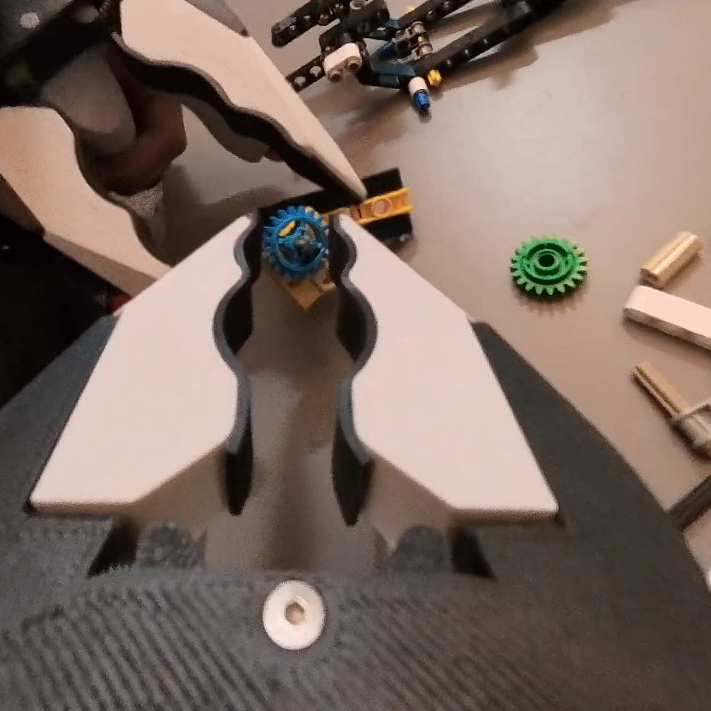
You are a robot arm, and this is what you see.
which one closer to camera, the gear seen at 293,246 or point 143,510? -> point 143,510
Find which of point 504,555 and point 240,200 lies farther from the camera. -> point 240,200
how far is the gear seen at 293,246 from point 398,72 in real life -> roughly 11.4 cm
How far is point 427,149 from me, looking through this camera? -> roughly 20.1 cm
